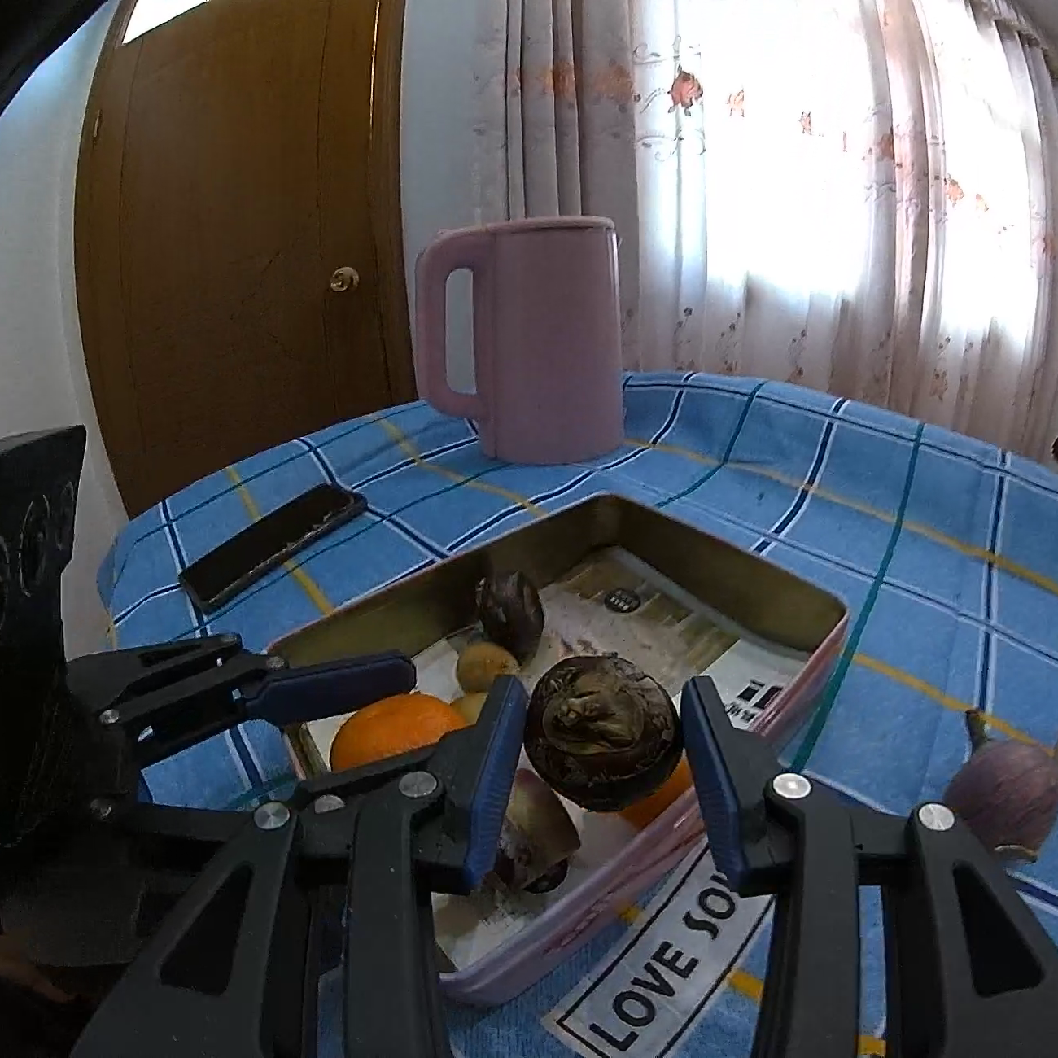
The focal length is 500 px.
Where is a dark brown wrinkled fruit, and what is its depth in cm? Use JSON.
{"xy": [601, 741], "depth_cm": 10.8}
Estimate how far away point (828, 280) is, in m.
1.058
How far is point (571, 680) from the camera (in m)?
0.119
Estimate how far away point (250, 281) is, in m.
0.710
